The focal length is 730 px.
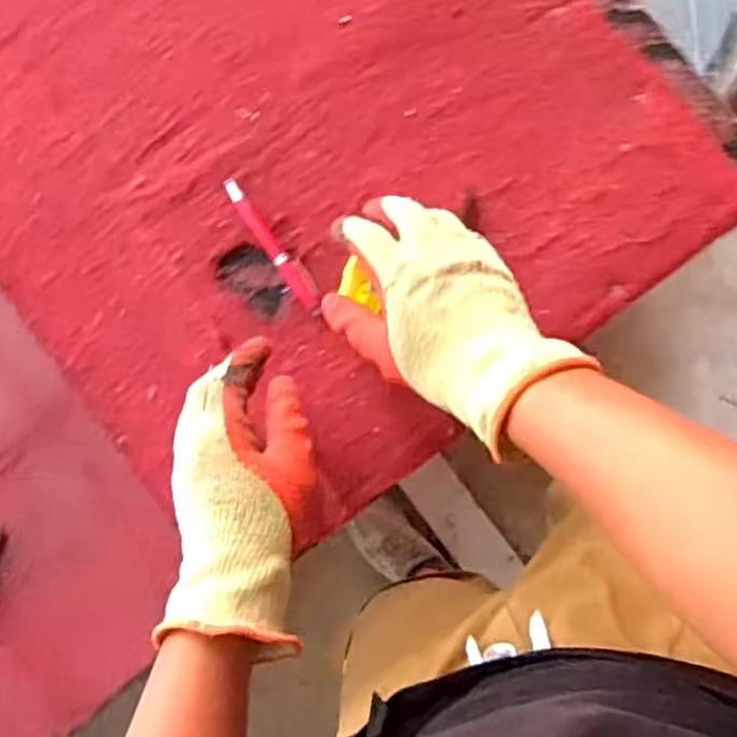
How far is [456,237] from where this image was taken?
0.52 meters

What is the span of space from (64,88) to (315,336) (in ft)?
1.06

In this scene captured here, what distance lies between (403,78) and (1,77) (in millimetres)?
369

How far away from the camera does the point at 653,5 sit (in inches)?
51.07

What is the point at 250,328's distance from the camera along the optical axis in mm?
629

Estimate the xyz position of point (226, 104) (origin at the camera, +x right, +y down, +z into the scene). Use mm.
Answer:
(-127, -236, 630)

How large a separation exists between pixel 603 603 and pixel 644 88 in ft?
1.40

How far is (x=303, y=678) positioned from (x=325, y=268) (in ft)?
2.89

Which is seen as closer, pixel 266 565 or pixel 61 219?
pixel 266 565

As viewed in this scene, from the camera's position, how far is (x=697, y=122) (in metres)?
0.60

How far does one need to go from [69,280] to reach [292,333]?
206 millimetres

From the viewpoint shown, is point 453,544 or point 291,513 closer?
point 291,513

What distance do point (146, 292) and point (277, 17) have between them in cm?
27.1

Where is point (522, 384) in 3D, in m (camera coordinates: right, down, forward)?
(0.091, 0.009, 0.435)

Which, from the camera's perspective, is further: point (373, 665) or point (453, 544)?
point (453, 544)

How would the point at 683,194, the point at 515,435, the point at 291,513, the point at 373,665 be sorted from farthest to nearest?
the point at 373,665, the point at 683,194, the point at 291,513, the point at 515,435

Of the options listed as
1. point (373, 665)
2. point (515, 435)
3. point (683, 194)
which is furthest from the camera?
point (373, 665)

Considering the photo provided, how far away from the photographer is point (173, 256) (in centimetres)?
62.8

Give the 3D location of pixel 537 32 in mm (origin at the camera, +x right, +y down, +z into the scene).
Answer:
(144, -287, 607)

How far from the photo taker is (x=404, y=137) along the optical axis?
61.8 centimetres

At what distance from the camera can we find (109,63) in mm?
629

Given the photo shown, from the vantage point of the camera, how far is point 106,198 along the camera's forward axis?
2.068ft

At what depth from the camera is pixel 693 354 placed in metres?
1.41
